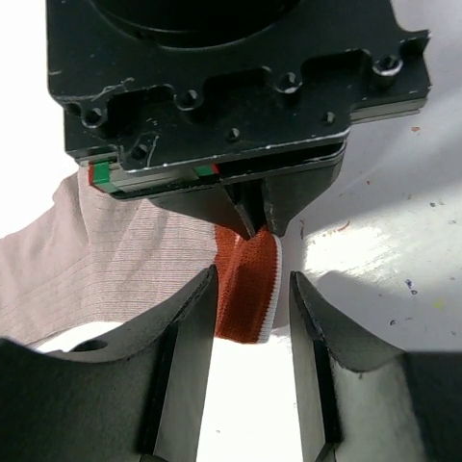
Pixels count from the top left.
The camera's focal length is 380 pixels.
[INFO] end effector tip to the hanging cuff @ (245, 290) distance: 12 mm
